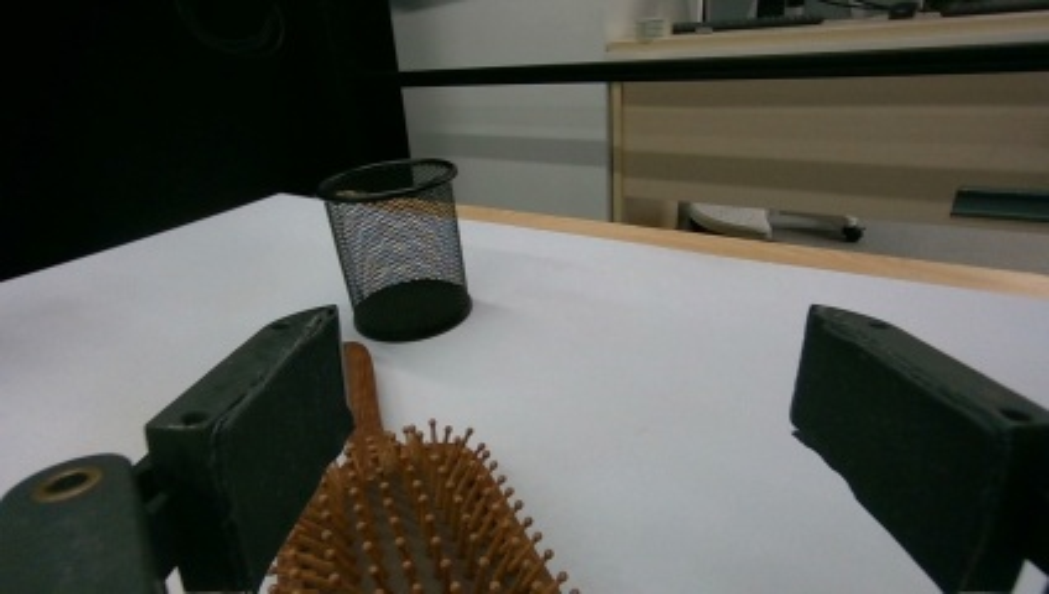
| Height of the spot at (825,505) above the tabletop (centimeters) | 0.0 |
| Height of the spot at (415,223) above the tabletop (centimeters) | 7.5 |
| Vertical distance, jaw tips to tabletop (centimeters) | 11.7 |
